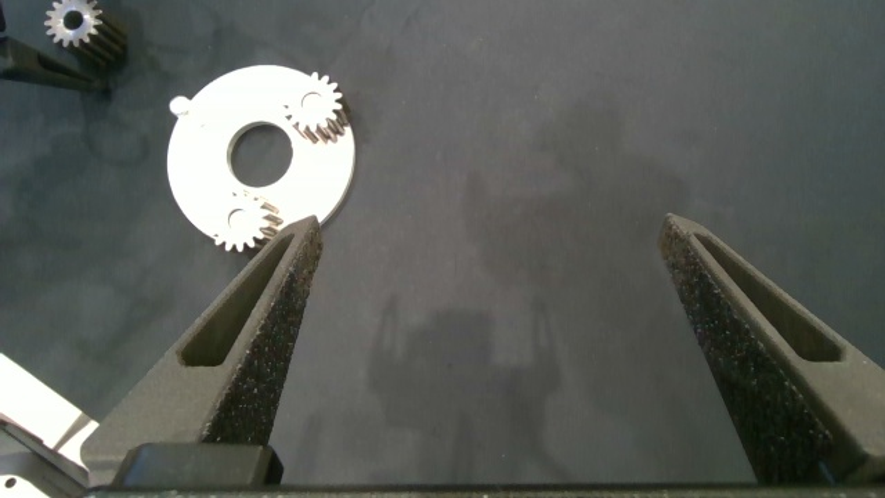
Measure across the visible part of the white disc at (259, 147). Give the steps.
Physical size ~ 13.8 cm
Endpoints: (167, 159), (351, 136)
Size in the image = sqrt((351 - 167)**2 + (159 - 136)**2) = 185 px
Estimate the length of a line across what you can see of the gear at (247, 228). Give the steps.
Physical size ~ 4.1 cm
Endpoints: (238, 250), (262, 197)
Size in the image = sqrt((262 - 238)**2 + (250 - 197)**2) = 58 px
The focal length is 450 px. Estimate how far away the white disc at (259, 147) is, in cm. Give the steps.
Depth = focal length * physical size / size in the image = 450 * 13.8 / 185 = 33.6 cm
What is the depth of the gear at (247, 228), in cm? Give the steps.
Depth = focal length * physical size / size in the image = 450 * 4.1 / 58 = 31.8 cm
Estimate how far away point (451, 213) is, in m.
0.327
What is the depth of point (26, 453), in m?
0.376
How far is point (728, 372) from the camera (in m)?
0.094
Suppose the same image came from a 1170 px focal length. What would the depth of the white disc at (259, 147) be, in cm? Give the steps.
Depth = focal length * physical size / size in the image = 1170 * 13.8 / 185 = 87.3 cm
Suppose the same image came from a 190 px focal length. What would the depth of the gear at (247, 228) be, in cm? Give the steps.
Depth = focal length * physical size / size in the image = 190 * 4.1 / 58 = 13.4 cm
